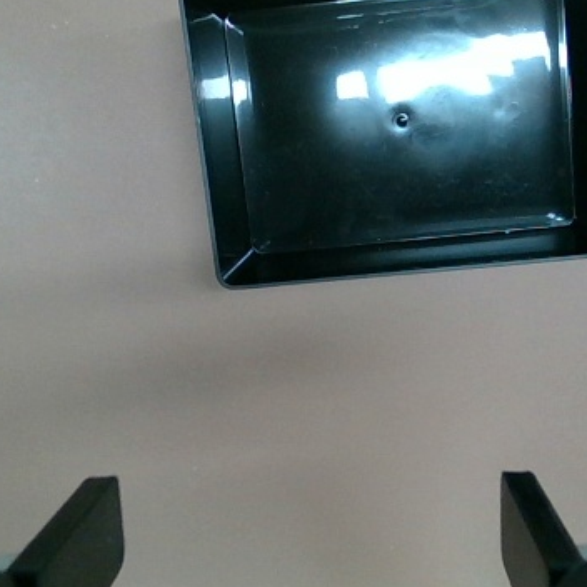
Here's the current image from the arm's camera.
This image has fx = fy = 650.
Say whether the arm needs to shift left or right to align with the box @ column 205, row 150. left
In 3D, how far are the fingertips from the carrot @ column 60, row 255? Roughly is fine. no carrot visible
